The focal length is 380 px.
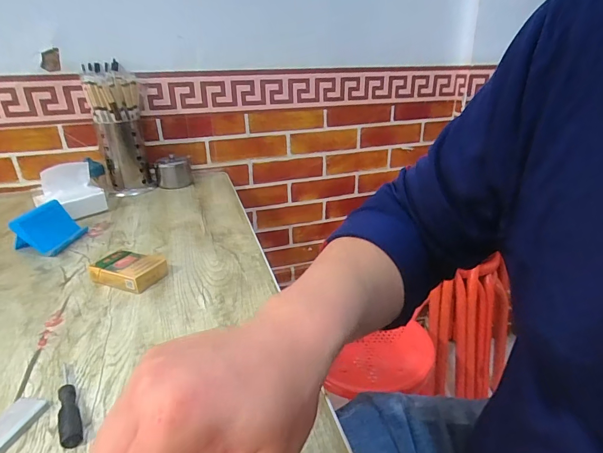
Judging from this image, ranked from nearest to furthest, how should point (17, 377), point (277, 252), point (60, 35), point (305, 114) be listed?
point (17, 377), point (60, 35), point (305, 114), point (277, 252)

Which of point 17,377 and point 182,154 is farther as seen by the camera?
point 182,154

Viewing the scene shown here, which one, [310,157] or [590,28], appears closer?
[590,28]

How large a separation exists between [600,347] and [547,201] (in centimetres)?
8.8

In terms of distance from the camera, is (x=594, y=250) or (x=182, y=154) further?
(x=182, y=154)

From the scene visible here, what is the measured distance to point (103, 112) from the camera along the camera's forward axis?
2.598 feet

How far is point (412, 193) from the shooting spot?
0.37 meters

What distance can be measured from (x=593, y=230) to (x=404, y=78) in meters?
1.01

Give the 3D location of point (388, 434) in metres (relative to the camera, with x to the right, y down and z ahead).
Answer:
(0.093, 0.223, 0.410)

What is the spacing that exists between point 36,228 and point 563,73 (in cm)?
68.4

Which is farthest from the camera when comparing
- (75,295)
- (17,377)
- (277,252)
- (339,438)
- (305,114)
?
(277,252)

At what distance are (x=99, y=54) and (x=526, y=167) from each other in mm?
972

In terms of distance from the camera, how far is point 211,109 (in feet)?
3.18

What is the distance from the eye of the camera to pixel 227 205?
78.3 centimetres

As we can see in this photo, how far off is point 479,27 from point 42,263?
1.15 metres

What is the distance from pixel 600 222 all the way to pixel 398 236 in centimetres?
15.9

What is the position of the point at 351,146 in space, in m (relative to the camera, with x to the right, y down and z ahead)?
(0.150, -0.241, 1.152)

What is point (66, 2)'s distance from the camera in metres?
0.72

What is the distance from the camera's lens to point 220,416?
0.17 metres

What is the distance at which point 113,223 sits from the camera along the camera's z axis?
717 millimetres

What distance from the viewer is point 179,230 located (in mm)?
674

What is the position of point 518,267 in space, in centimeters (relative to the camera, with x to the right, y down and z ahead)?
(15.5, 2.9, 27.5)

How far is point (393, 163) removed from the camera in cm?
122.0
